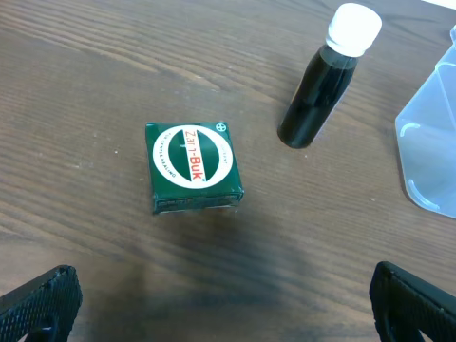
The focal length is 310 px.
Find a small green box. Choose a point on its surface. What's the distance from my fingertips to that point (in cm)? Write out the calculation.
Where the fingertips would meet: at (214, 280), depth ≈ 9.5 cm
Small green box: at (195, 179), depth ≈ 20.6 cm
Ahead = object depth − fingertip depth = 20.6 − 9.5 = 11.1 cm
Right of the fingertips ≈ -1.4 cm
Down from the fingertips ≈ -2.9 cm
Straight-line distance = √(ahead² + right² + down²) = √(11.1² + (-1.4)² + (-2.9)²) = 11.6 cm
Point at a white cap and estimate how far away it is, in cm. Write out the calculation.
Position in the image: (355, 24)
Edges: (333, 20), (373, 40)
Size in pixels = √((373 − 333)² + (40 − 20)²) = 45 px
True size ≈ 2.9 cm
Distance from the camera = focal length × true size ÷ size in pixels = 310 × 2.9 ÷ 45 = 20.0 cm
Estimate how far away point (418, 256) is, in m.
0.23
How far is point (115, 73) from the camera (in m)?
0.29
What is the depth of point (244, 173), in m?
0.25
